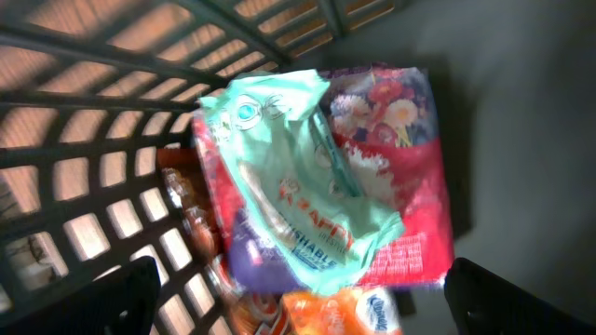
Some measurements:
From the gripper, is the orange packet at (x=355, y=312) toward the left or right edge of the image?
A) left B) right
B
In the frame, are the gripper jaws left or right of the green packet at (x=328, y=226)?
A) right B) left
B
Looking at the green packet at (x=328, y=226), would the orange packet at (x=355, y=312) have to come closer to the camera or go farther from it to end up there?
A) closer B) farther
A
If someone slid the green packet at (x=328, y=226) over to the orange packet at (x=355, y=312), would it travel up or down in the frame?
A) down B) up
A
